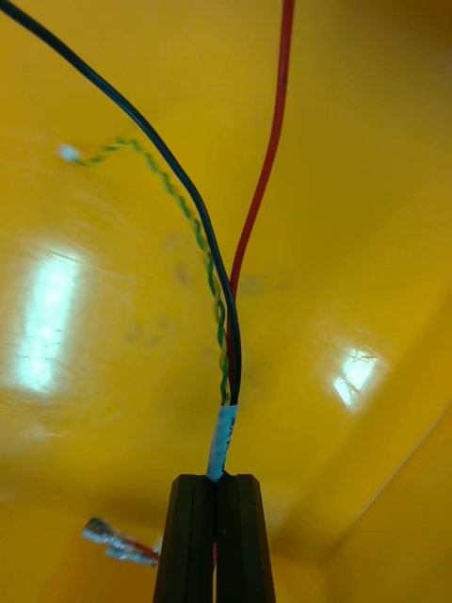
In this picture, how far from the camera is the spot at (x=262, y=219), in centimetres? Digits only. 15.1
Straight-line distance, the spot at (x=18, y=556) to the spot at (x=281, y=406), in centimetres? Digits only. 15.5
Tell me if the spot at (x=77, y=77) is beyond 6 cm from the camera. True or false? true
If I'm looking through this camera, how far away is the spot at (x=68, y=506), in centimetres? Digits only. 21.3
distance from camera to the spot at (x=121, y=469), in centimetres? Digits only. 20.4
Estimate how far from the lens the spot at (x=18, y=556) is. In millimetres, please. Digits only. 189
